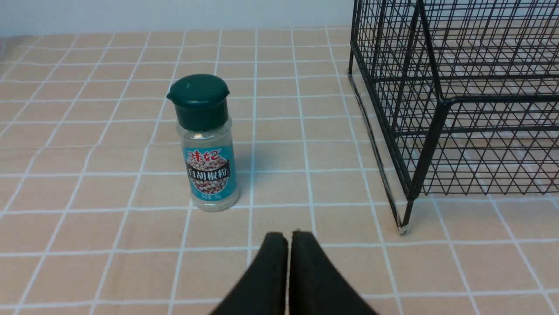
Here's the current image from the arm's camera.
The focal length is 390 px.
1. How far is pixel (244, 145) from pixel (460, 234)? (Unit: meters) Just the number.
0.195
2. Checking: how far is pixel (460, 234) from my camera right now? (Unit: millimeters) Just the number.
289
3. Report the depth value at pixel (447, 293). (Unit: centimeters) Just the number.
25.4
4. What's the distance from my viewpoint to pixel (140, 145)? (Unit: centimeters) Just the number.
36.5
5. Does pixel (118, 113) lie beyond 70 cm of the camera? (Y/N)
N.
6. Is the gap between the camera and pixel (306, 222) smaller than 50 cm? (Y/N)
Y.
